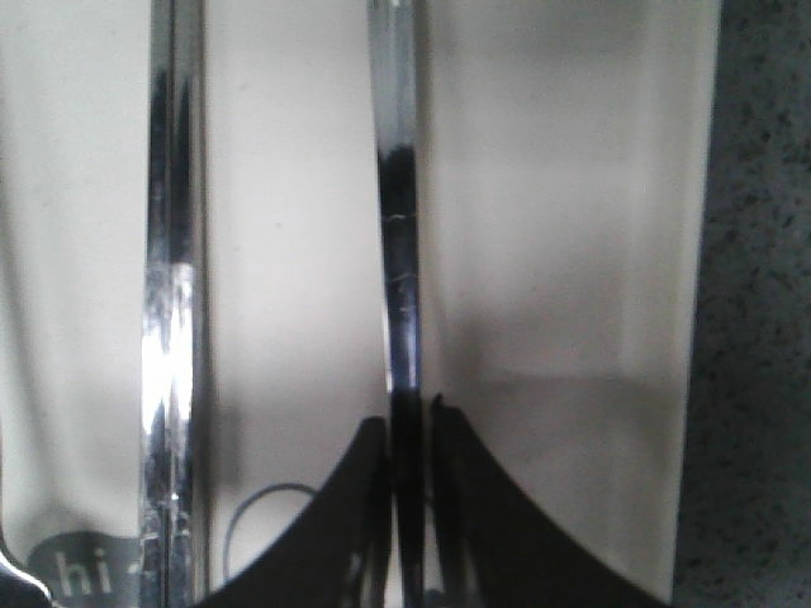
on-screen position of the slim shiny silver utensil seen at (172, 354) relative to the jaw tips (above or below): Above.
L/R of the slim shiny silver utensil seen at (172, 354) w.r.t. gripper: Left.
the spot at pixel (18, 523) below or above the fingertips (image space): Below.
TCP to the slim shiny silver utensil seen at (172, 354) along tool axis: 1.4 centimeters.
